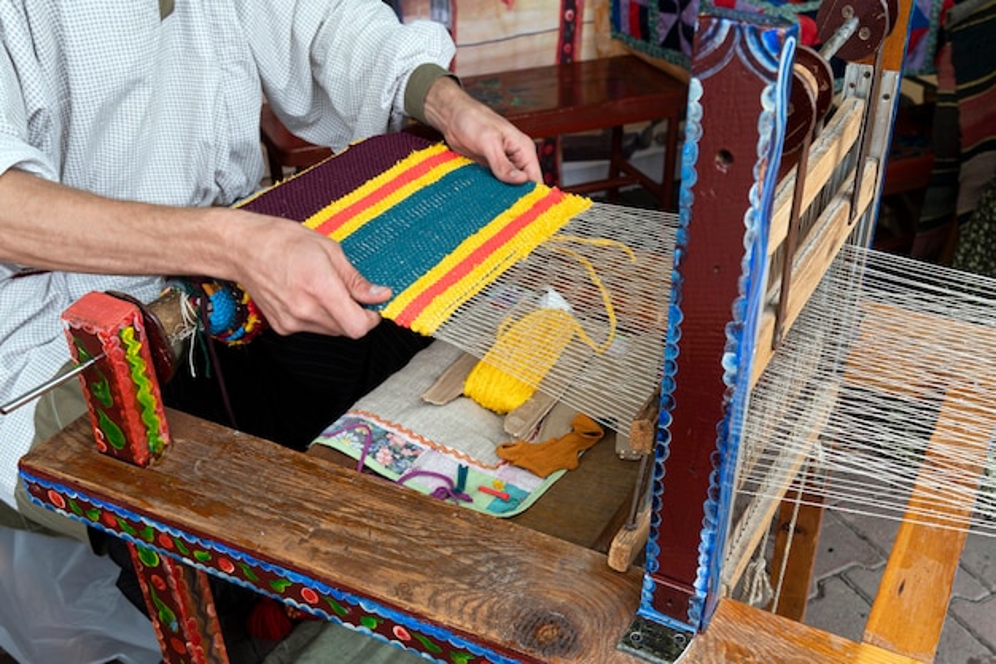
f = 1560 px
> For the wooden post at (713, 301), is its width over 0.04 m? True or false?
True.
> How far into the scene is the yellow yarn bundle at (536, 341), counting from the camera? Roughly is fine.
1.6 m.
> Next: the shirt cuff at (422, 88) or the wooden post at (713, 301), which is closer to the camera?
The wooden post.
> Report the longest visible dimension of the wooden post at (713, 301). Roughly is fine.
0.5 m.
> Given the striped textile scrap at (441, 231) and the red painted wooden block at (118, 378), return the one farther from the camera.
The striped textile scrap.
